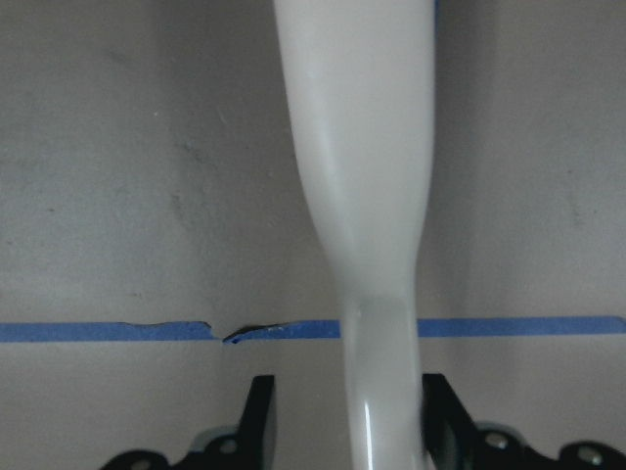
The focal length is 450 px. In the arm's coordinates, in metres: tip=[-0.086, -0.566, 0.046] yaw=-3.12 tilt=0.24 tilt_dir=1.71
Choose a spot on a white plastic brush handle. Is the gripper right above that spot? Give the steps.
White plastic brush handle: pixel (357, 56)
Spot straight below the gripper: (349, 402)
Offset right in the image ~ 0.000 m
Offset up in the image ~ 0.114 m
Image right, in the arm's axes = (cos(yaw), sin(yaw)) = (cos(-3.12), sin(-3.12)) = (-1.000, -0.022)
Image up, in the arm's axes = (-sin(yaw), cos(yaw)) = (0.022, -1.000)
Move = offset right * image right + offset up * image up = 0.000 * (-1.000, -0.022) + 0.114 * (0.022, -1.000) = (0.003, -0.114) m
New position = tip + move = (-0.086, -0.566) + (0.003, -0.114) = (-0.083, -0.680) m
Distance to move = sqrt(0.003**2 + (-0.114)**2) = 0.114 m
Lined up (within 0.02 m)? 0.114 >= 0.02, so no
